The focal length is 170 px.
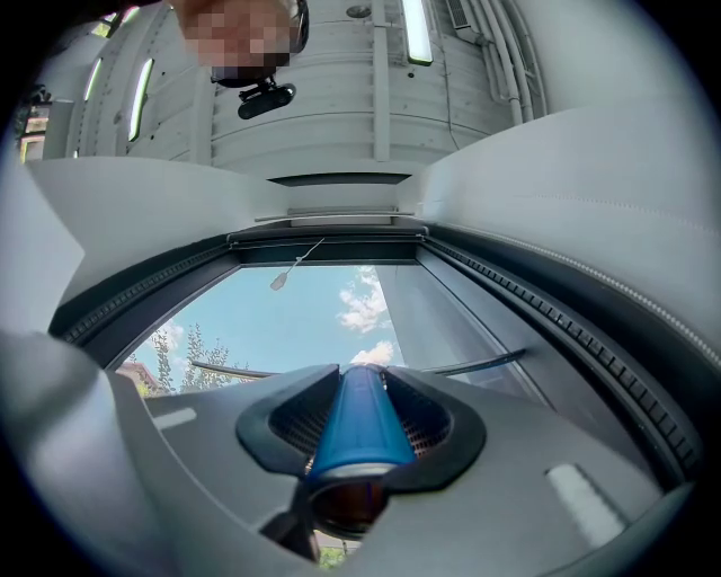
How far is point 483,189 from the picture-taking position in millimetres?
312

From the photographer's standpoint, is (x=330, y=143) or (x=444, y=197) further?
(x=330, y=143)

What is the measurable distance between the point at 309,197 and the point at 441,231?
38.87 inches

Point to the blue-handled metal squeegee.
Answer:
(352, 417)

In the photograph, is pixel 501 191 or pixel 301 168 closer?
pixel 501 191

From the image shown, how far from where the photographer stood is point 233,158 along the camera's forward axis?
1.159m

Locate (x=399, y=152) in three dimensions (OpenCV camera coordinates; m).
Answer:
(0.303, -1.129, 1.261)

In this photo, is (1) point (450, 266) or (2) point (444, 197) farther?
(2) point (444, 197)

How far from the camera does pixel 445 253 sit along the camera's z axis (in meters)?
0.382

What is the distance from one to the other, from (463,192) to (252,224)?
83.4 centimetres

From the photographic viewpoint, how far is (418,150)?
4.106ft

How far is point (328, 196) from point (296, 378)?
1239 mm

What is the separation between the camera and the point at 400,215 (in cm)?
73.6

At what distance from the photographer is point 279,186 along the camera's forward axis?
3.018 feet

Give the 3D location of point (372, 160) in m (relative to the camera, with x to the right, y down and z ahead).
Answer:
(0.058, -0.907, 1.113)

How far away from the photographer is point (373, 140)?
1.205 meters

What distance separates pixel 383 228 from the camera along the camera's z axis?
520 mm

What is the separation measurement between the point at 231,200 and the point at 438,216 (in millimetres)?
775
